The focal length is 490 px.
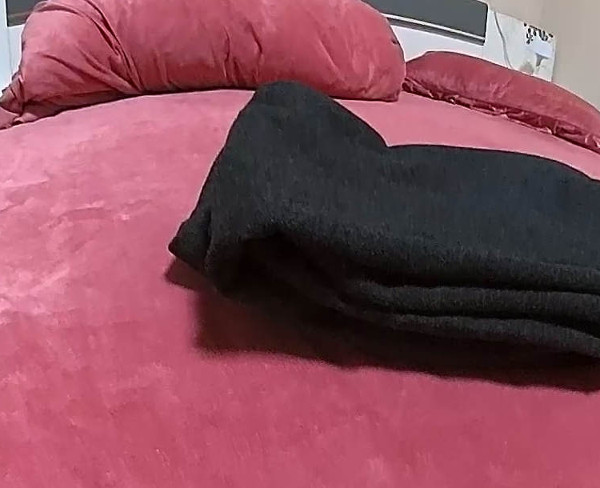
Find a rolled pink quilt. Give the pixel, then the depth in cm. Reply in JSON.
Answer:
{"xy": [211, 30], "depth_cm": 88.3}

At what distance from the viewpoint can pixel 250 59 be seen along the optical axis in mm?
930

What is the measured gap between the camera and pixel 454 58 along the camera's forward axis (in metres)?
1.38

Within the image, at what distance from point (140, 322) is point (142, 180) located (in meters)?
0.24

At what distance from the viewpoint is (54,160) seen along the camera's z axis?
1.738ft

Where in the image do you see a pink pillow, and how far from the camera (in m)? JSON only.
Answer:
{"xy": [507, 94], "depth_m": 1.261}

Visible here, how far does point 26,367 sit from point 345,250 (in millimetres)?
172

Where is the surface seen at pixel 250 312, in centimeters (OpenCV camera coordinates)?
(-2.8, 3.9, 27.6)

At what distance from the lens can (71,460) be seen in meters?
0.17

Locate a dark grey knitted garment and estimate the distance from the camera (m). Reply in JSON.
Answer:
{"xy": [419, 230], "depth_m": 0.239}

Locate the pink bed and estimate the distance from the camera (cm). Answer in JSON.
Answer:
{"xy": [147, 455], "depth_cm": 18.1}

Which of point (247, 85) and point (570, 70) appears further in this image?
point (570, 70)

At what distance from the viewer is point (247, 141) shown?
27.2 cm

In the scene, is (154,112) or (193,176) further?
(154,112)

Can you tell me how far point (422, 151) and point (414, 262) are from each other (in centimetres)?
15.8

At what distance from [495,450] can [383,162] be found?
0.652 feet

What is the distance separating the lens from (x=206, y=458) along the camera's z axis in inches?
7.19

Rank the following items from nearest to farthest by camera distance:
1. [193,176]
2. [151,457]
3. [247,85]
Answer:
[151,457] < [193,176] < [247,85]

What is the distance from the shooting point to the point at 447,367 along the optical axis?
248mm

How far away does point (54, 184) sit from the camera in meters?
0.46

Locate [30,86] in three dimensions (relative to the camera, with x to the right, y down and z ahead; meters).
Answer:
(-0.454, -0.309, 0.753)
